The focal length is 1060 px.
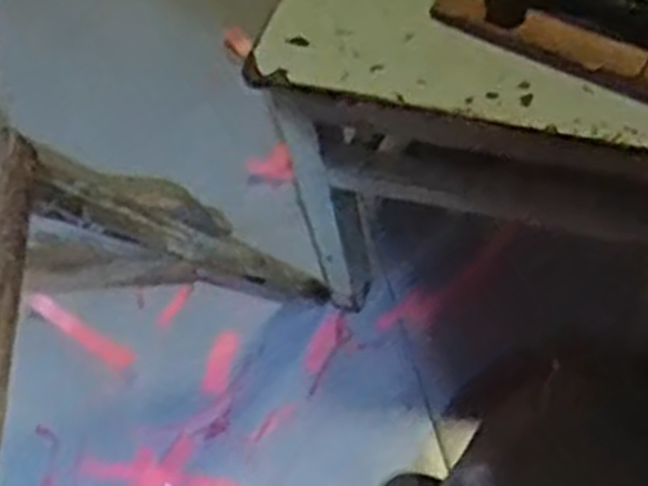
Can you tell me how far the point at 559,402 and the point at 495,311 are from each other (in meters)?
0.49

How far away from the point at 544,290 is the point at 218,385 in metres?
0.33

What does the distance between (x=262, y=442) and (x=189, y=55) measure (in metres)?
0.60

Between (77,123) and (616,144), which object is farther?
(77,123)

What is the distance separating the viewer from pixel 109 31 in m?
1.41

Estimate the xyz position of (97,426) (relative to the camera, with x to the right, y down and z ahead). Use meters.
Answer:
(-0.208, 0.172, 1.037)

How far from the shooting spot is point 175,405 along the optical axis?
41.18 inches

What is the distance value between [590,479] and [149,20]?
3.365ft

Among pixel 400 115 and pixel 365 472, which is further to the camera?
pixel 365 472

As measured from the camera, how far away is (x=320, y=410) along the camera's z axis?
40.47 inches

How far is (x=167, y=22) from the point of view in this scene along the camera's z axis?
1.42 meters

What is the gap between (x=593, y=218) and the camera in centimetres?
78.5

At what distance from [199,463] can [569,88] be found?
0.53 meters

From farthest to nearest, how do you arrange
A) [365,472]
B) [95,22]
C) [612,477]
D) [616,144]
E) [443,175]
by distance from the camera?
[95,22], [365,472], [443,175], [616,144], [612,477]

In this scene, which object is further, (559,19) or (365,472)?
(365,472)

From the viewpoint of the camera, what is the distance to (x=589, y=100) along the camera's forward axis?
69.5 centimetres

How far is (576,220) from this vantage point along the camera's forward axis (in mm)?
790

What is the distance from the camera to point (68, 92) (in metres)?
1.42

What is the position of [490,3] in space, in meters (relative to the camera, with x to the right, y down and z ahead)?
(0.117, -0.168, 0.740)

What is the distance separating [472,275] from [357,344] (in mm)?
131

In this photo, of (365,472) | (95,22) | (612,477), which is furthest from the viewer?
(95,22)

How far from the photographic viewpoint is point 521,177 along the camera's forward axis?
2.555ft

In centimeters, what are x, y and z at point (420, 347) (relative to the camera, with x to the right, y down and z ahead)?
(9.6, 10.3, 104.9)
